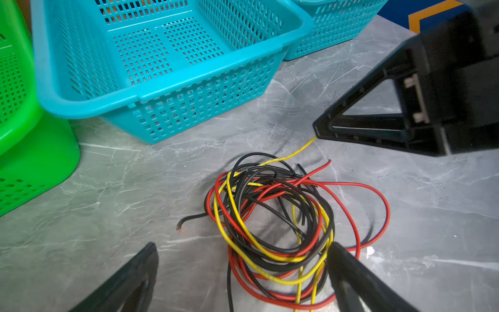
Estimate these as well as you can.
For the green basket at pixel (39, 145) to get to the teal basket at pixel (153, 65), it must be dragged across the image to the right.
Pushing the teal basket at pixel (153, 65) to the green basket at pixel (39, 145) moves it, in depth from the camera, closer
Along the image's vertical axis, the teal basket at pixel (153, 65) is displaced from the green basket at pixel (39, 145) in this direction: up.
